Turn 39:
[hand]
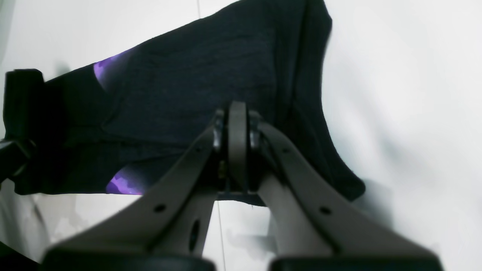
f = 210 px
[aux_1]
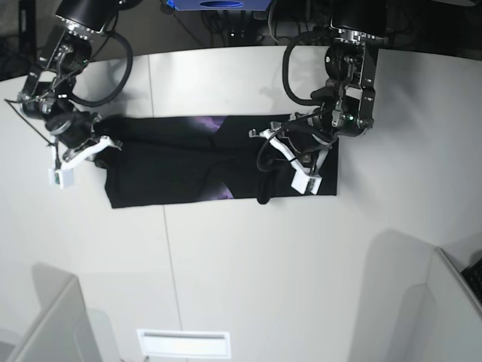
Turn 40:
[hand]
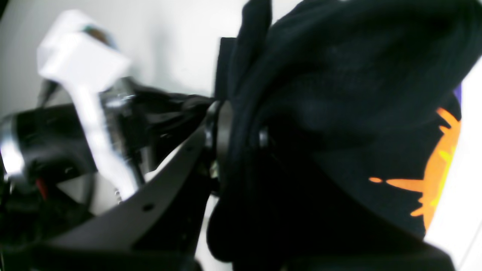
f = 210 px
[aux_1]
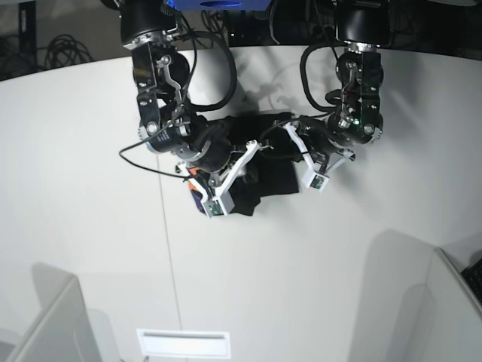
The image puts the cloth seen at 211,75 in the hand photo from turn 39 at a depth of 210 millimeters.
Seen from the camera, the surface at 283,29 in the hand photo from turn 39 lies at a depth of 181 millimeters.
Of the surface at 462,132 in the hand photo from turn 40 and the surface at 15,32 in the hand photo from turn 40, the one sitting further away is the surface at 15,32 in the hand photo from turn 40.
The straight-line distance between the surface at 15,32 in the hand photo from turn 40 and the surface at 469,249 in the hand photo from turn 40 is 717 millimeters.
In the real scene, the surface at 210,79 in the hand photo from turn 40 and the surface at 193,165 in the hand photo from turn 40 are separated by 179 millimeters, point to point.
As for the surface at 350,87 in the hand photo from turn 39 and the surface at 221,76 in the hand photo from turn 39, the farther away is the surface at 221,76 in the hand photo from turn 39.
